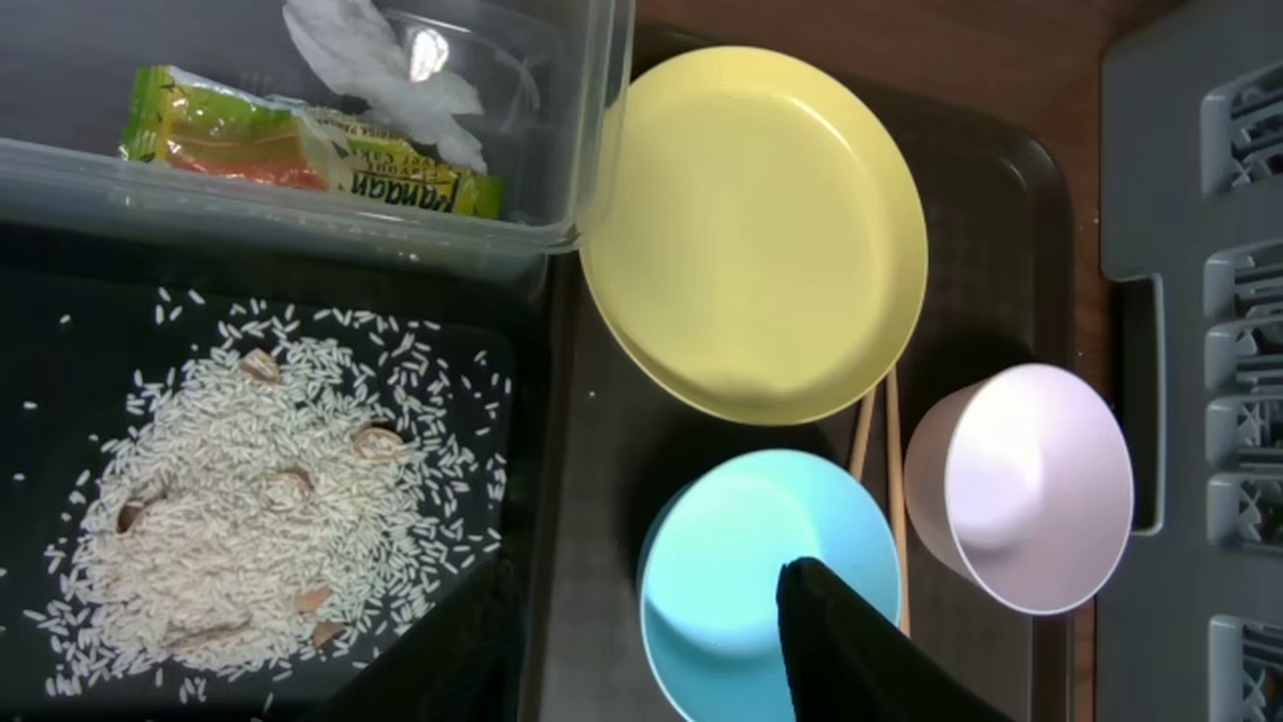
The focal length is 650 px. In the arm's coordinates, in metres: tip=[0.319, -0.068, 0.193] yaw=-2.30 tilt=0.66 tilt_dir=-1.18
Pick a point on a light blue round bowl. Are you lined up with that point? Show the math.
Light blue round bowl: pixel (776, 508)
Spot straight below the gripper: (497, 494)
Gap right in the picture ≈ 0.133 m
Gap up in the picture ≈ -0.008 m
Picture right, in the arm's axes = (cos(yaw), sin(yaw)) = (cos(-2.30), sin(-2.30)) = (-0.666, -0.746)
Picture up, in the arm's axes = (-sin(yaw), cos(yaw)) = (0.746, -0.666)
Move = gap right · picture right + gap up · picture up = 0.133 · (-0.666, -0.746) + (-0.008) · (0.746, -0.666) = (-0.095, -0.094) m
New position = tip + move = (0.319, -0.068) + (-0.095, -0.094) = (0.224, -0.162) m
Length of the move = √((-0.095)² + (-0.094)²) = 0.134 m
Lined up (within 0.02 m)? 0.134 ≥ 0.02, so no
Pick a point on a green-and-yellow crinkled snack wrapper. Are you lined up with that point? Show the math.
Green-and-yellow crinkled snack wrapper: pixel (215, 131)
Spot straight below the gripper: (497, 494)
Gap right in the picture ≈ -0.112 m
Gap up in the picture ≈ 0.137 m
Picture right, in the arm's axes = (cos(yaw), sin(yaw)) = (cos(-2.30), sin(-2.30)) = (-0.666, -0.746)
Picture up, in the arm's axes = (-sin(yaw), cos(yaw)) = (0.746, -0.666)
Move = gap right · picture right + gap up · picture up = -0.112 · (-0.666, -0.746) + 0.137 · (0.746, -0.666) = (0.177, -0.008) m
New position = tip + move = (0.319, -0.068) + (0.177, -0.008) = (0.496, -0.076) m
Length of the move = √(0.177² + (-0.008)²) = 0.177 m
Lined up (within 0.02 m)? 0.177 ≥ 0.02, so no
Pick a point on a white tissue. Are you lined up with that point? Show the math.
White tissue: pixel (341, 31)
Spot straight below the gripper: (497, 494)
Gap right in the picture ≈ -0.071 m
Gap up in the picture ≈ 0.187 m
Picture right, in the arm's axes = (cos(yaw), sin(yaw)) = (cos(-2.30), sin(-2.30)) = (-0.666, -0.746)
Picture up, in the arm's axes = (-sin(yaw), cos(yaw)) = (0.746, -0.666)
Move = gap right · picture right + gap up · picture up = -0.071 · (-0.666, -0.746) + 0.187 · (0.746, -0.666) = (0.187, -0.072) m
New position = tip + move = (0.319, -0.068) + (0.187, -0.072) = (0.506, -0.140) m
Length of the move = √(0.187² + (-0.072)²) = 0.200 m
Lined up (within 0.02 m)? 0.200 ≥ 0.02, so no
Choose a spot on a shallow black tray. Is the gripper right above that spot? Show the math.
Shallow black tray: pixel (644, 444)
Spot straight below the gripper: (497, 494)
Gap right in the picture ≈ 0.066 m
Gap up in the picture ≈ 0.022 m
Picture right, in the arm's axes = (cos(yaw), sin(yaw)) = (cos(-2.30), sin(-2.30)) = (-0.666, -0.746)
Picture up, in the arm's axes = (-sin(yaw), cos(yaw)) = (0.746, -0.666)
Move = gap right · picture right + gap up · picture up = 0.066 · (-0.666, -0.746) + 0.022 · (0.746, -0.666) = (-0.028, -0.064) m
New position = tip + move = (0.319, -0.068) + (-0.028, -0.064) = (0.291, -0.132) m
Length of the move = √((-0.028)² + (-0.064)²) = 0.070 m
Lined up (within 0.02 m)? 0.070 ≥ 0.02, so no
